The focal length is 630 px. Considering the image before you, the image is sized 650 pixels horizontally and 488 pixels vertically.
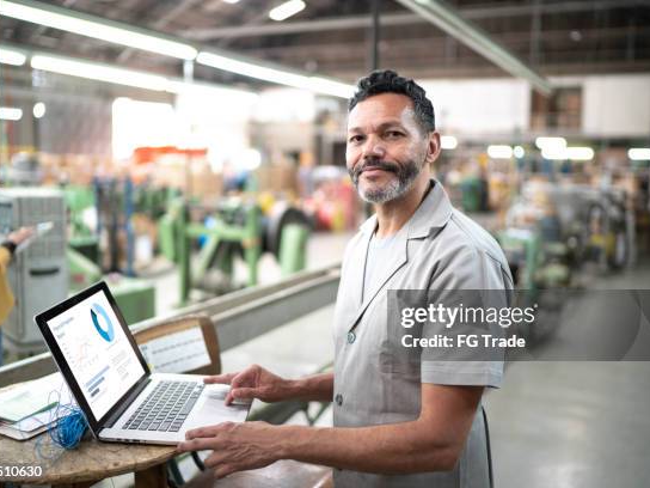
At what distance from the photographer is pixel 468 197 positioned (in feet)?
56.2

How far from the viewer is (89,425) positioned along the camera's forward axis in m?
1.46

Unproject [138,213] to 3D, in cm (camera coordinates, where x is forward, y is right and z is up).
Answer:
(1018, -305, 50)

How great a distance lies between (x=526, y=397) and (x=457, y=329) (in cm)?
376

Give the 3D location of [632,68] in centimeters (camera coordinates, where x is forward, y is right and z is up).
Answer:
(1314, 645, 367)

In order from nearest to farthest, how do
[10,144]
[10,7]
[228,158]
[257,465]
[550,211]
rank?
1. [257,465]
2. [10,7]
3. [550,211]
4. [10,144]
5. [228,158]

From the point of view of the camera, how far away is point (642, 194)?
521 inches

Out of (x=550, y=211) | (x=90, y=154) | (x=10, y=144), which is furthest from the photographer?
(x=90, y=154)

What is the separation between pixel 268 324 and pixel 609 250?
8.35m

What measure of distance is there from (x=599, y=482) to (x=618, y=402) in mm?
1498

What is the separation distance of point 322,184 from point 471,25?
462 inches

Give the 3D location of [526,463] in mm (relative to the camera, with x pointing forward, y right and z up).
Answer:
(3673, 1181, -1286)

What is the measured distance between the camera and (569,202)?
9.42 m

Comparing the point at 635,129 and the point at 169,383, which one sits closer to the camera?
the point at 169,383

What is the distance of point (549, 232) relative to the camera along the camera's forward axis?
28.1 feet

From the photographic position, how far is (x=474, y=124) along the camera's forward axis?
1885cm

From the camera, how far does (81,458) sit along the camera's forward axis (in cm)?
142

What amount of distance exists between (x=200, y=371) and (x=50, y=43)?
37.7 ft

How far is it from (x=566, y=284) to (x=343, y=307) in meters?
7.22

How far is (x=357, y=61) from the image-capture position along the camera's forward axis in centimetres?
1574

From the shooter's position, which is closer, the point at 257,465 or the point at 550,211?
the point at 257,465

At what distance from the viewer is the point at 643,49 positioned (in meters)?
13.6

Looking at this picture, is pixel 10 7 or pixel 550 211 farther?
pixel 550 211
